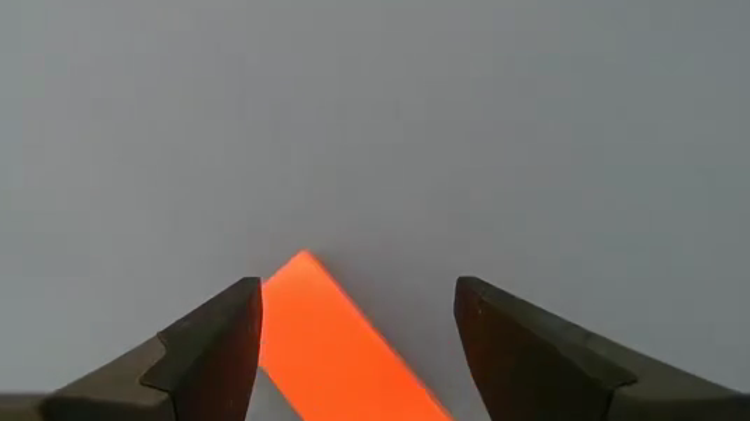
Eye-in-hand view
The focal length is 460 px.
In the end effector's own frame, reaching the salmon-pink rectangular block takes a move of 0.0 in left, 1.0 in down and 0.0 in back.
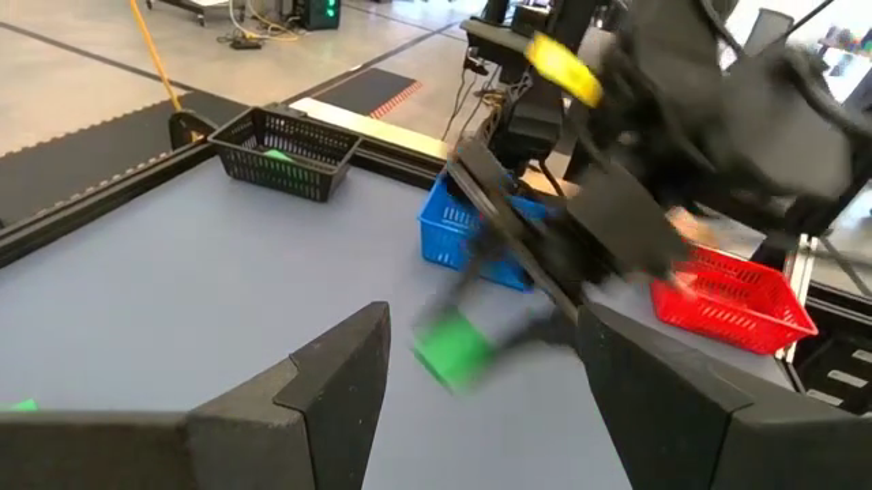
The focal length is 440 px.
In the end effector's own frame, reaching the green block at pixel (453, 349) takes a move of 0.1 in left, 3.3 in down and 4.8 in forward.
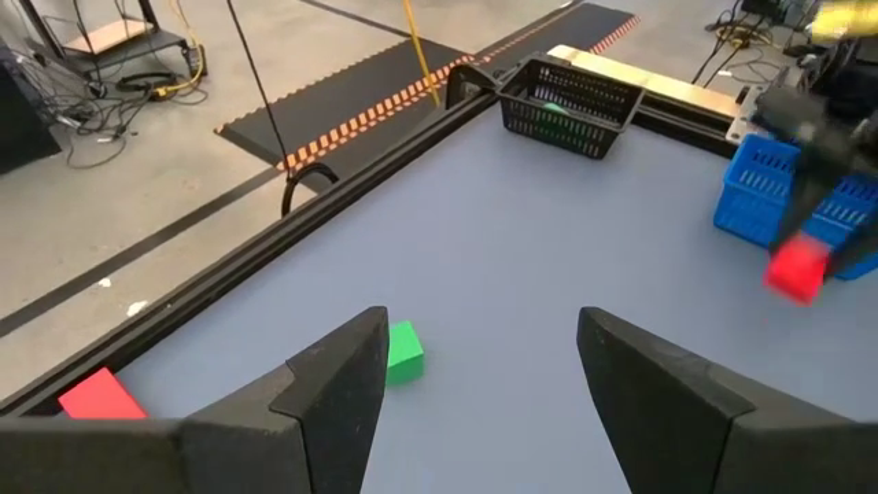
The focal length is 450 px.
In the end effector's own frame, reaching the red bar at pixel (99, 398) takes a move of 9.1 in left, 5.1 in down and 5.3 in forward.
